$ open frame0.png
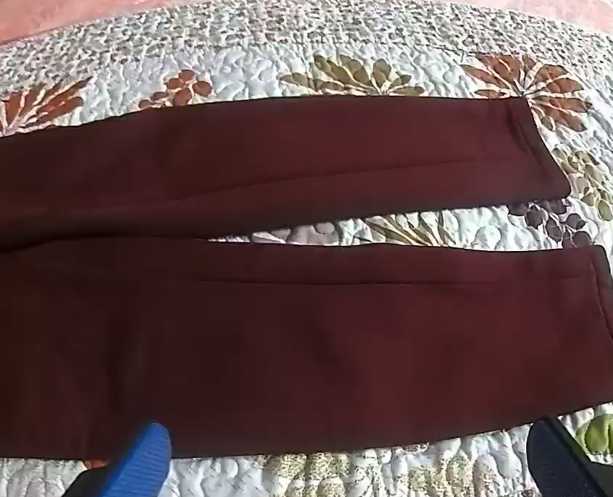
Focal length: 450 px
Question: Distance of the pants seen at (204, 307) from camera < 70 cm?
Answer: Yes

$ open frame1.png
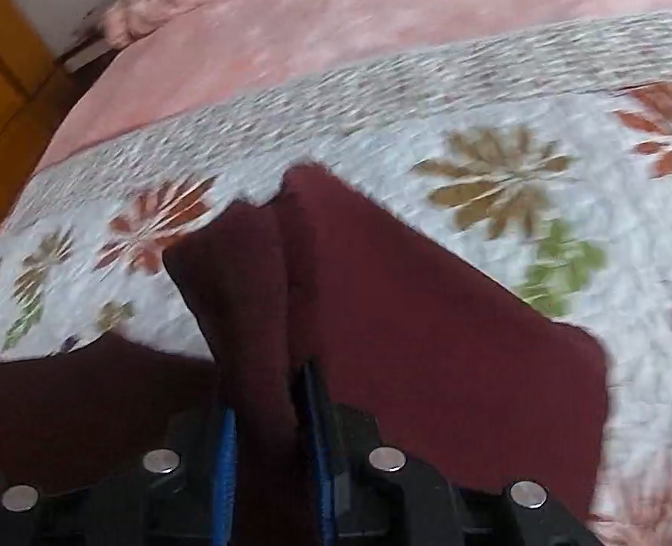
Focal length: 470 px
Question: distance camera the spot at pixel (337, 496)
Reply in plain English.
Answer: The distance between the lens and the spot at pixel (337, 496) is 7.4 cm.

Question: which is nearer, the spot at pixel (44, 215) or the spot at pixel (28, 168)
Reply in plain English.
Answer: Weighing the spot at pixel (44, 215) against the spot at pixel (28, 168) for camera distance, the nearer is the spot at pixel (44, 215).

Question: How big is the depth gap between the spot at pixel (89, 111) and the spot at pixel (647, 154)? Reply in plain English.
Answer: The spot at pixel (89, 111) sits deeper in the scene than the spot at pixel (647, 154), by 58.4 cm.

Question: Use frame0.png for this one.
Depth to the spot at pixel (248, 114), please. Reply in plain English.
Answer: The camera is separated from the spot at pixel (248, 114) by 41.3 cm.

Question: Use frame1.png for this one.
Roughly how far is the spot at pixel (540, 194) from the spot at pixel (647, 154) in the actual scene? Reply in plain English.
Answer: The distance separating the spot at pixel (540, 194) and the spot at pixel (647, 154) is roughly 11.8 cm.

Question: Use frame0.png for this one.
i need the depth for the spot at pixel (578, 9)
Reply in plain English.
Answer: From where the picture was taken, the spot at pixel (578, 9) is about 66.9 cm away.

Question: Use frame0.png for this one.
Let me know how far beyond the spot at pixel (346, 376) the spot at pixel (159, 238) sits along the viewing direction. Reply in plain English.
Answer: The camera's distance to the spot at pixel (159, 238) is greater than its distance to the spot at pixel (346, 376) by 6.0 cm.

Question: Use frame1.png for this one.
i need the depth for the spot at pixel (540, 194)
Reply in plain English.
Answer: The camera's distance to the spot at pixel (540, 194) comes out to 36.0 cm.

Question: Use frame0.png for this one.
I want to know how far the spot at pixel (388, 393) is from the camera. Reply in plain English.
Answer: Relative to the camera, the spot at pixel (388, 393) sits at a depth of 26.6 cm.

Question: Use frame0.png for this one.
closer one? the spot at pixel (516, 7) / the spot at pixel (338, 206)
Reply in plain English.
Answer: Looking at the spot at pixel (516, 7) and the spot at pixel (338, 206), the camera sits closer to the spot at pixel (338, 206).

